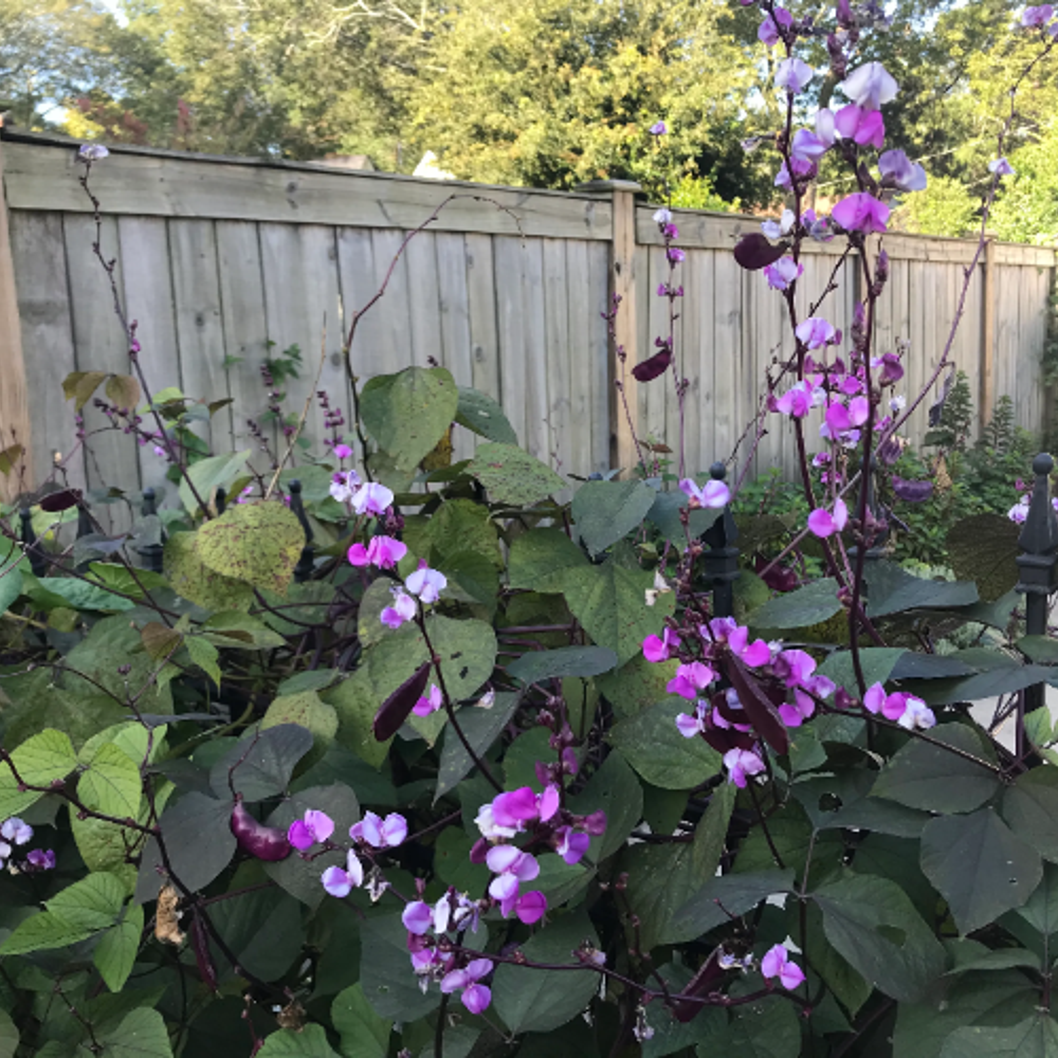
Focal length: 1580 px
pixel (7, 314) vs the metal fence post at (1037, 570) nearer: the metal fence post at (1037, 570)
pixel (138, 356) depth estimate: 255 centimetres
range to pixel (225, 197): 261 centimetres
pixel (314, 343) depth value: 282 centimetres
